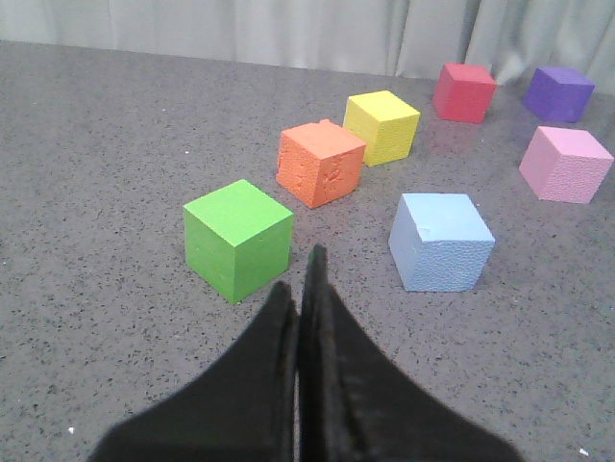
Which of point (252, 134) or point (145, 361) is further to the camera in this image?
point (252, 134)

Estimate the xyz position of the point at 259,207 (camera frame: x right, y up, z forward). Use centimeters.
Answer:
(-3.7, 0.2, 36.3)

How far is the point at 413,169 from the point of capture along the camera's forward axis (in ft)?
1.80

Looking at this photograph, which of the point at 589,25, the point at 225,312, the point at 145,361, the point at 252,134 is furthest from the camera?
the point at 589,25

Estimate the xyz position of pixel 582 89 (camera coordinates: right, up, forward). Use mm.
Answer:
(388, 169, 672)

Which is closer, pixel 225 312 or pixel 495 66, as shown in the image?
pixel 225 312

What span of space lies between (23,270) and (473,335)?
351mm

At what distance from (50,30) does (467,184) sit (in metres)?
0.63

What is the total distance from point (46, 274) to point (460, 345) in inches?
12.64

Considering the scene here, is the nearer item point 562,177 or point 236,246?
point 236,246

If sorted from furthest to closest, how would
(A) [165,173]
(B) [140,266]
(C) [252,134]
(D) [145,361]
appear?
(C) [252,134] → (A) [165,173] → (B) [140,266] → (D) [145,361]

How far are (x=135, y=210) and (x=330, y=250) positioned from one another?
0.600 ft

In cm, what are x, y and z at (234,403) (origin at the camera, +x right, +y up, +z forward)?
(-1.0, -2.7, 6.6)

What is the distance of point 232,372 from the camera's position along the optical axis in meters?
0.08

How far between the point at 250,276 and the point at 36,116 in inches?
14.22

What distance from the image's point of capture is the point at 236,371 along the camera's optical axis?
0.08 m

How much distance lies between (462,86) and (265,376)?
0.63 meters

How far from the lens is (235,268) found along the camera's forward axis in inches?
13.37

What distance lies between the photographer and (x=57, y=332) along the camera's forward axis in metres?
0.33

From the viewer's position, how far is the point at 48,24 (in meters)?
0.70

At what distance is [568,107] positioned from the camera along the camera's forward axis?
689mm

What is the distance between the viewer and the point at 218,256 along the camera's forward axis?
1.136 ft

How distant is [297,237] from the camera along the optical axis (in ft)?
1.42
